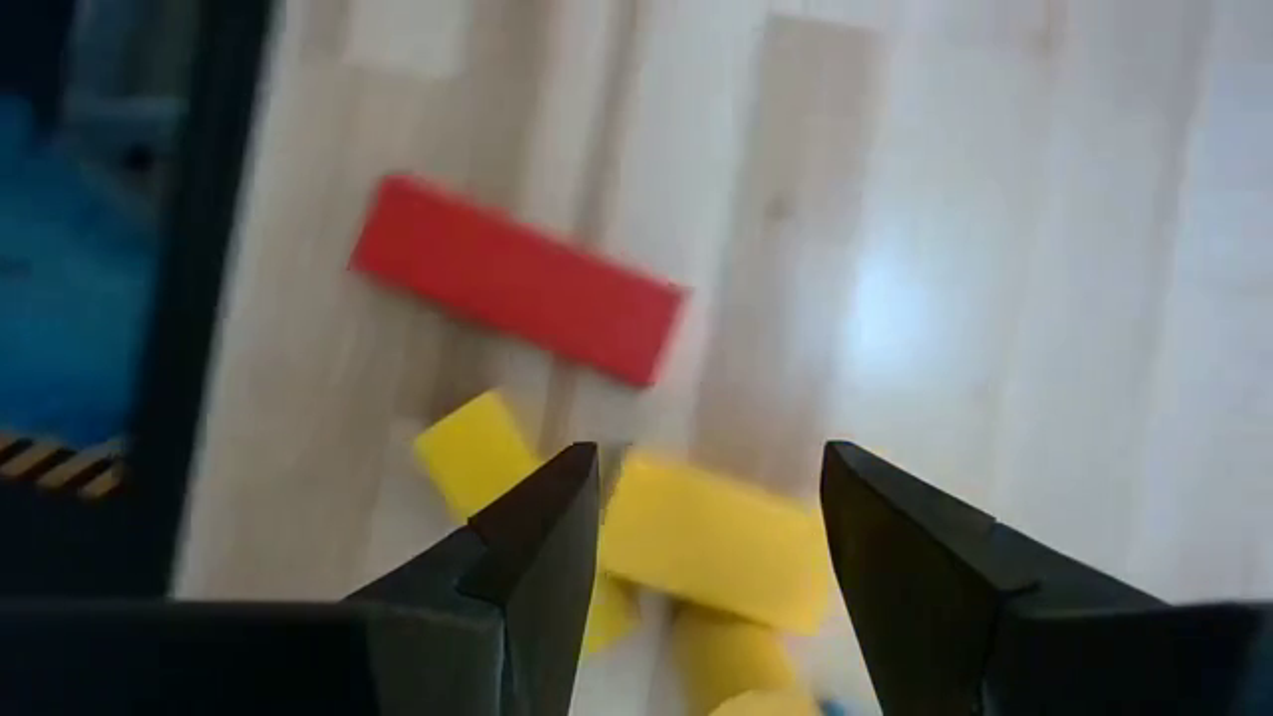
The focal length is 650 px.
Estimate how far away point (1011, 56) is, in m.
0.192
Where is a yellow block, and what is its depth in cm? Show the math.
Pixel: (709, 539)
Opposite edges: (701, 603), (739, 484)
Size in pixels = √((739 - 701)² + (603 - 484)²) = 125 px
Actual size ≈ 3.1 cm
Depth = focal length · actual size / size in pixels = 650 · 3.1 / 125 = 16.1 cm
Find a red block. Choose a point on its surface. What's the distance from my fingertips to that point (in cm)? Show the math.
Where the fingertips would meet: pixel (709, 472), depth ≈ 10.9 cm
Red block: pixel (444, 247), depth ≈ 17.3 cm
Forward = object depth - fingertip depth = 17.3 - 10.9 = 6.4 cm
Right of the fingertips ≈ -6.5 cm
Down from the fingertips ≈ -4.9 cm
Distance = √(forward² + right² + down²) = √(6.4² + (-6.5)² + (-4.9)²) = 10.4 cm
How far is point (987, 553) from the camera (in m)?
0.067
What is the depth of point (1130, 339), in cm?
19.1
